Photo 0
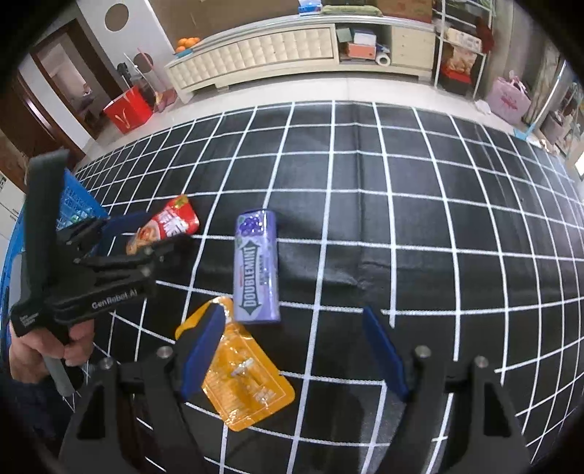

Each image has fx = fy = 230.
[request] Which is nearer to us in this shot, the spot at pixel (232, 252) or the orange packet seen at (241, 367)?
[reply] the orange packet seen at (241, 367)
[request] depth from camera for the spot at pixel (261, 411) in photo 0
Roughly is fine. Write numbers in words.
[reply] eleven centimetres
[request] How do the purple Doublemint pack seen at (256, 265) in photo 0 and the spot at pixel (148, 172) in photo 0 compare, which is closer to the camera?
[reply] the purple Doublemint pack seen at (256, 265) in photo 0
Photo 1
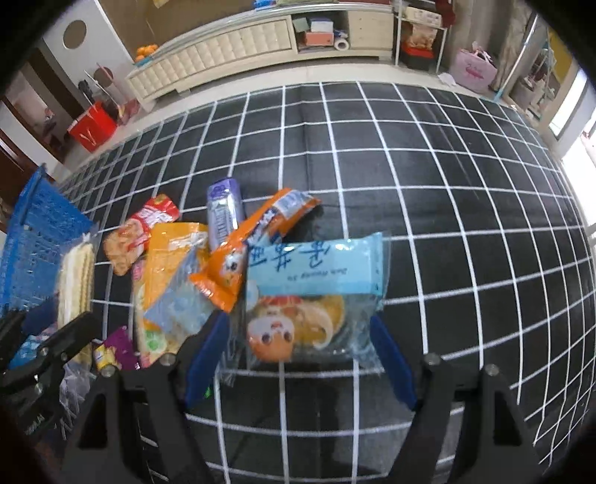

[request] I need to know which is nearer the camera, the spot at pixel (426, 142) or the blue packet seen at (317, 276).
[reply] the blue packet seen at (317, 276)
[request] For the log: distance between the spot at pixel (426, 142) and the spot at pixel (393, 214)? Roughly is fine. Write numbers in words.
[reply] ten centimetres
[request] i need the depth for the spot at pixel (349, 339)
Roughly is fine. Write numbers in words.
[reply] twelve centimetres
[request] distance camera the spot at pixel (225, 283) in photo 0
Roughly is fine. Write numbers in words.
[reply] sixteen centimetres
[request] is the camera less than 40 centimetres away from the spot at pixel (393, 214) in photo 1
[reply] yes
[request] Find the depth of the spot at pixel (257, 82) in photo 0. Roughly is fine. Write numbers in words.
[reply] one hundred sixteen centimetres
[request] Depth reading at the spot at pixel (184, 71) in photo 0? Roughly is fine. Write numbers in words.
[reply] one hundred two centimetres
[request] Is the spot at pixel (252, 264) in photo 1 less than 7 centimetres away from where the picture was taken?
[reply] no
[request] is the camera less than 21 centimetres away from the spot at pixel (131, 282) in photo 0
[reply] yes
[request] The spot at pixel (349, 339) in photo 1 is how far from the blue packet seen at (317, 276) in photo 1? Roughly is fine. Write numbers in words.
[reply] four centimetres
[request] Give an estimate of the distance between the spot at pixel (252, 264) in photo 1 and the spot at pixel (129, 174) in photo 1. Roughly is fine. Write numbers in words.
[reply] twenty-eight centimetres
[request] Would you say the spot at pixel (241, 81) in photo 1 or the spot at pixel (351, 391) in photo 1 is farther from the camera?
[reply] the spot at pixel (241, 81) in photo 1
